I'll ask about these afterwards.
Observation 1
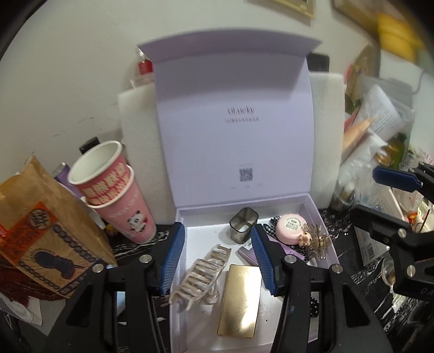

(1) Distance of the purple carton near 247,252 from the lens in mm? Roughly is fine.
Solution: About 233 millimetres
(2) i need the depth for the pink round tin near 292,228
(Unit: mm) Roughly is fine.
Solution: About 222 millimetres
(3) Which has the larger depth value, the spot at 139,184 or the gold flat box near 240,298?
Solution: The spot at 139,184
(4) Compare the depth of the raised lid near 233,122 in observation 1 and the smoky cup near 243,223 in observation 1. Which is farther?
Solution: The smoky cup
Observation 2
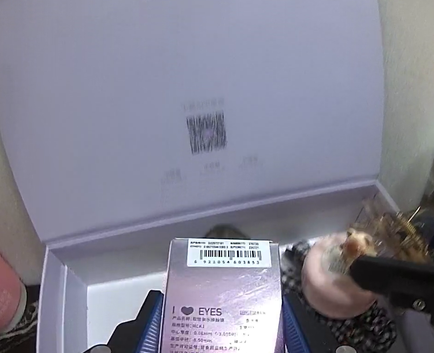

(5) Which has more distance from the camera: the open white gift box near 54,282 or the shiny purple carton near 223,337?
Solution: The open white gift box
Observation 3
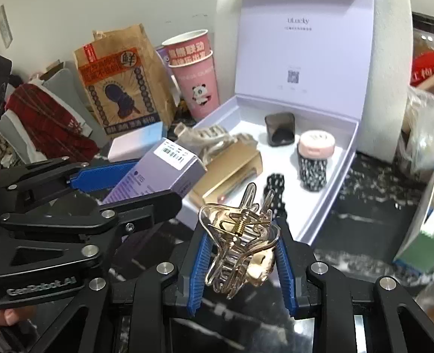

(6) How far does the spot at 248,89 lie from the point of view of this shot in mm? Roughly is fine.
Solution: About 375 millimetres
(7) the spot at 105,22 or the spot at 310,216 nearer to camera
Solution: The spot at 310,216
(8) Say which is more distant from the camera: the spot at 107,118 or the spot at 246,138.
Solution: The spot at 107,118
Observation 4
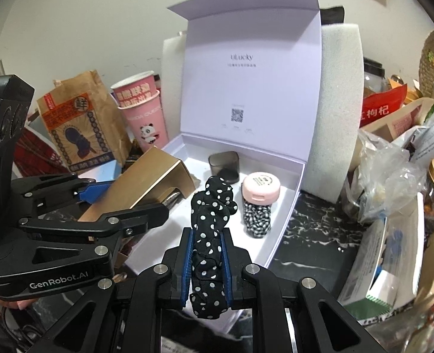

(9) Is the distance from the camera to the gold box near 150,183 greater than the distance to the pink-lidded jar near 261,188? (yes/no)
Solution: No
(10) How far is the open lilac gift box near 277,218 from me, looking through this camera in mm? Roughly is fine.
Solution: About 238 millimetres
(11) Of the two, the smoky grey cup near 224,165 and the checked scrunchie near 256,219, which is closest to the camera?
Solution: The checked scrunchie
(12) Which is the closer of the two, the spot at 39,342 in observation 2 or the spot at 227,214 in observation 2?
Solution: The spot at 39,342 in observation 2
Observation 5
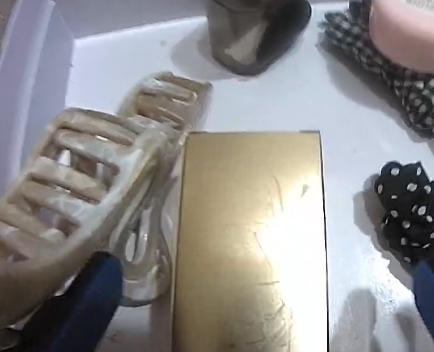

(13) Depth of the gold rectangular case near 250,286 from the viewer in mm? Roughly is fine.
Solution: About 108 millimetres
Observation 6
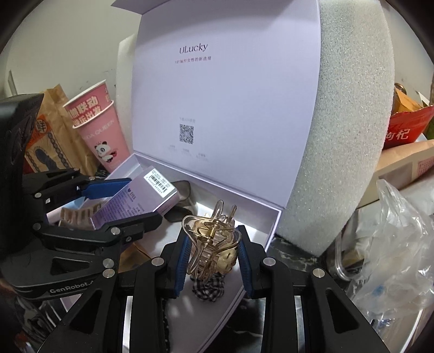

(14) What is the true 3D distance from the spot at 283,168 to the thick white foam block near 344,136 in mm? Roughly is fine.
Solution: About 57 millimetres
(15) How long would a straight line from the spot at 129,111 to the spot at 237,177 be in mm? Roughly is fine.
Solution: About 195 millimetres
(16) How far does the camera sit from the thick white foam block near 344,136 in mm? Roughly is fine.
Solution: About 87 millimetres
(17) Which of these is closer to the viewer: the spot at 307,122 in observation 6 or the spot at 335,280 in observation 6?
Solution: The spot at 307,122 in observation 6
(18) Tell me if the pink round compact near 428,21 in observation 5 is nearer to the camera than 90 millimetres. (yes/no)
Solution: No
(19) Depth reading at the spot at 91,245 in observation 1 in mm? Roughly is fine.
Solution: About 188 millimetres
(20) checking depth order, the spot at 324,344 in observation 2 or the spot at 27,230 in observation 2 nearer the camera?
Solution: The spot at 324,344 in observation 2
